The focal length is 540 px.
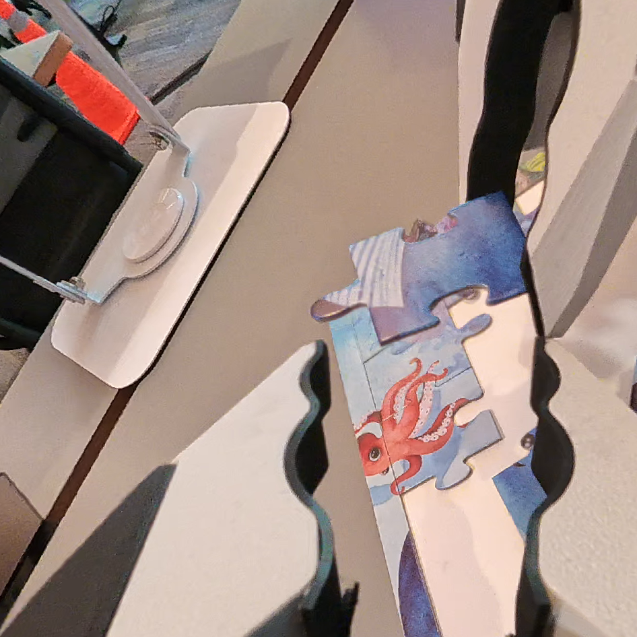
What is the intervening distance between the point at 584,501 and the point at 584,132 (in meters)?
0.075

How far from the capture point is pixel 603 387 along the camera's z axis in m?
0.100

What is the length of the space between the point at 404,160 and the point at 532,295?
0.189 meters

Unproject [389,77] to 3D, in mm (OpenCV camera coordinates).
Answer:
(49, -142, 352)

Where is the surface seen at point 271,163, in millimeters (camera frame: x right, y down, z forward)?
(-25, -99, 398)

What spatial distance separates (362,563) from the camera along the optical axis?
20.1cm

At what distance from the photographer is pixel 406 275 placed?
0.485 feet

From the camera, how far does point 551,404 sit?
96 millimetres

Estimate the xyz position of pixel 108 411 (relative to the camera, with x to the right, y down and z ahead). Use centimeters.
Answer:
(-13.1, 6.5, 38.6)

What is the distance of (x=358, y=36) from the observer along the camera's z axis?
0.402m

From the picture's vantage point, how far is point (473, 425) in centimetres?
19.7

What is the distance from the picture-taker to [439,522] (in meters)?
0.188

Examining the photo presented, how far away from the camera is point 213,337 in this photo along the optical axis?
34.5 cm

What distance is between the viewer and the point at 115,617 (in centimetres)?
6.9
